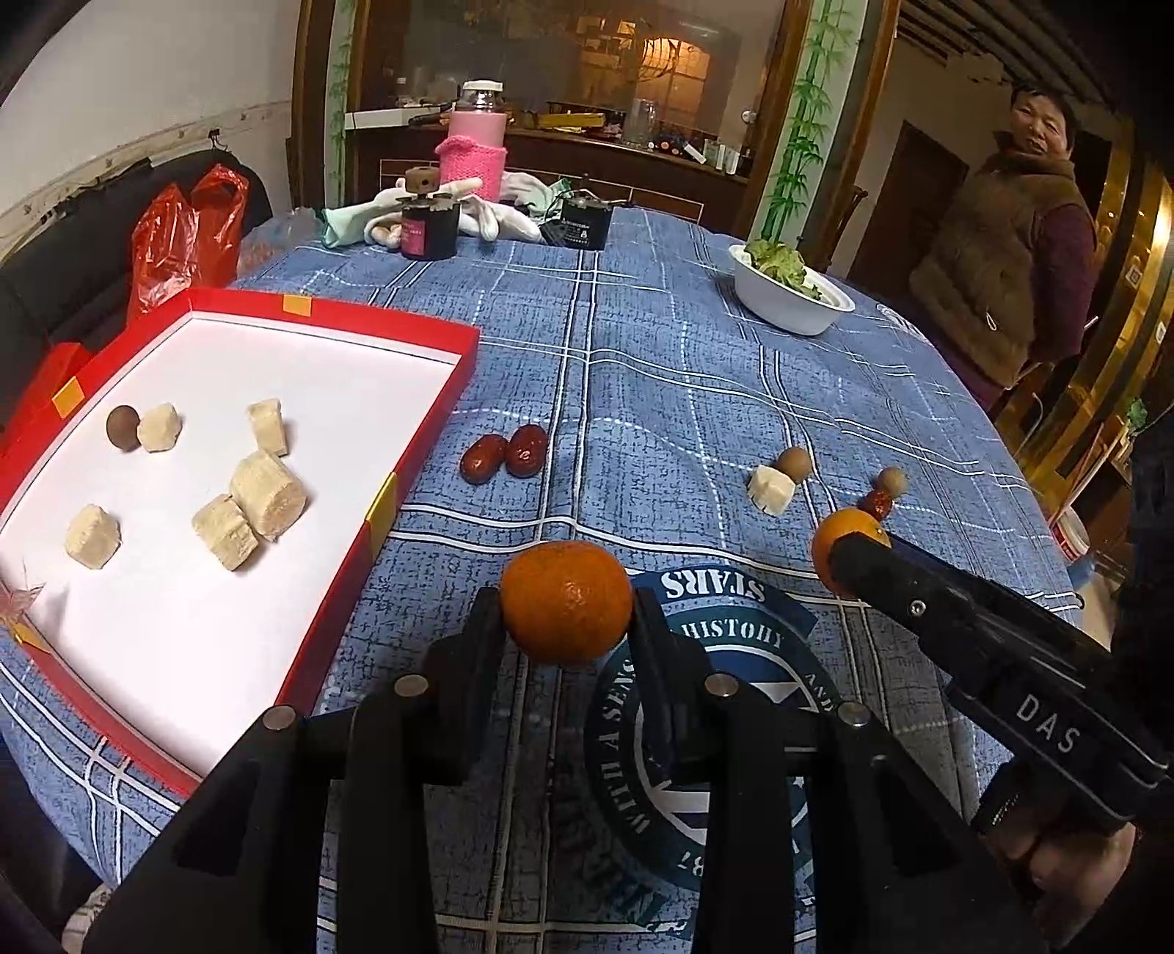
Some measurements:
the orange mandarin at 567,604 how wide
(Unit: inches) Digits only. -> 1.3
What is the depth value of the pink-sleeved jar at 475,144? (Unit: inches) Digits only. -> 15.6
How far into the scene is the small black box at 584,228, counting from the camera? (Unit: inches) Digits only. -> 17.2
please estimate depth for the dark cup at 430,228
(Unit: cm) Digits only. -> 35.5
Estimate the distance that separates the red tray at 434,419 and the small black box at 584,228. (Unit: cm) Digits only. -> 34.8
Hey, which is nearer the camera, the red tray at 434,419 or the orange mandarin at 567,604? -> orange mandarin
